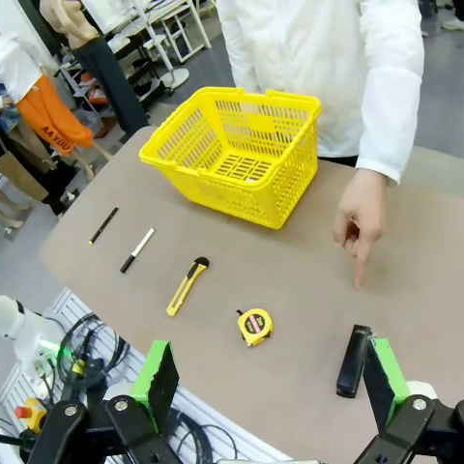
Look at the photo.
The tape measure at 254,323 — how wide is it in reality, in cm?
About 6.1 cm.
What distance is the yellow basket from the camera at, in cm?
About 92.1 cm.
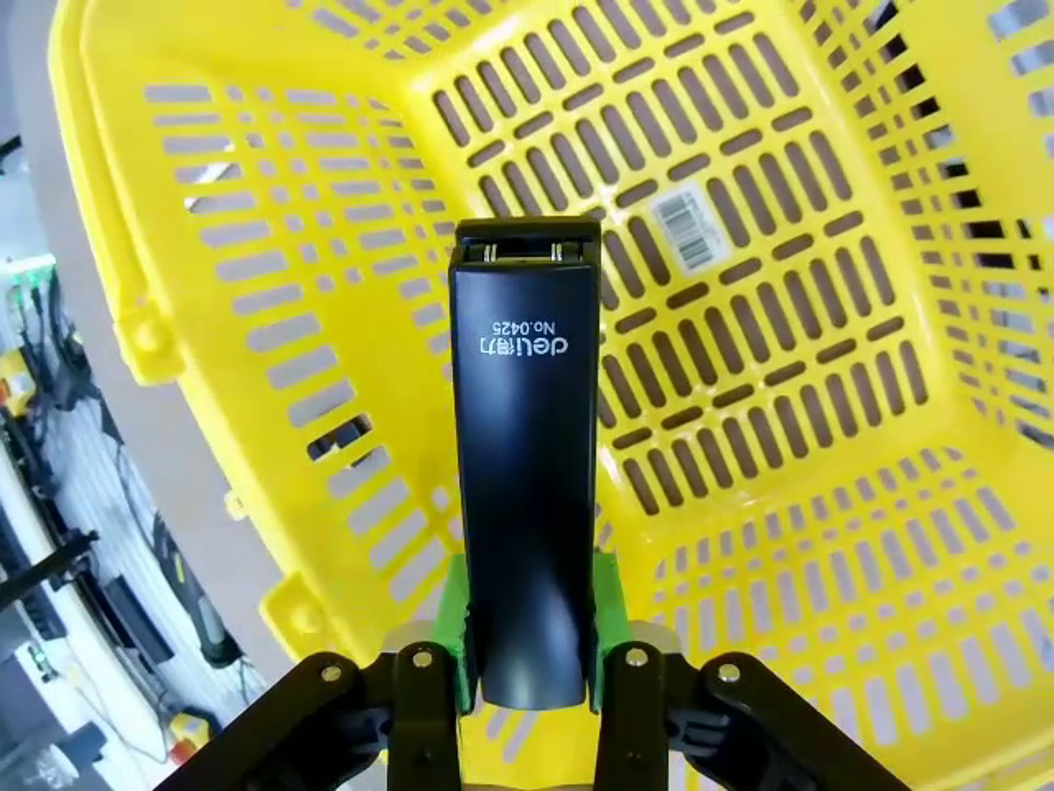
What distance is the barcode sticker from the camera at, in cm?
About 26.1 cm.
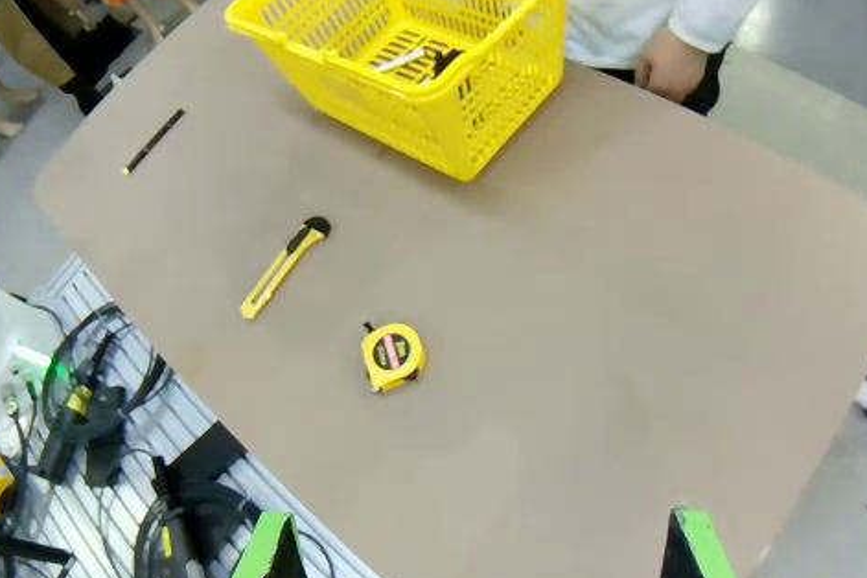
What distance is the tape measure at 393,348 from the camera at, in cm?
About 64.7 cm.
